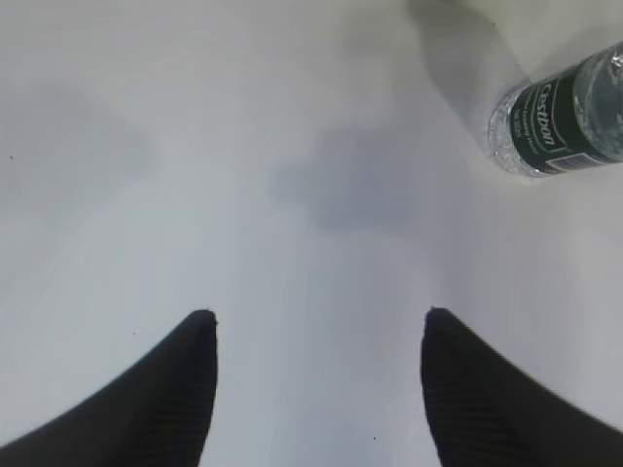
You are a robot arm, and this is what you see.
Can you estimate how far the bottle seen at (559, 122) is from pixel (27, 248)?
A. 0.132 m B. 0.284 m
B
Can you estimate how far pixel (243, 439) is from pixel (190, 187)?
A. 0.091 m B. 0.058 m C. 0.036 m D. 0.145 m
D
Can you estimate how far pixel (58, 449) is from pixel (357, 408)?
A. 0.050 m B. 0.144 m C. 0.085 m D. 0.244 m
D
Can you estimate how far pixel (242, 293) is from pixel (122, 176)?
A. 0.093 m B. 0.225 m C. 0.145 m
A
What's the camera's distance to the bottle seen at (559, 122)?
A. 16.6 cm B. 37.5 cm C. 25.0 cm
C
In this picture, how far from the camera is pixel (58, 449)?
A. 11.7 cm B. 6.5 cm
B
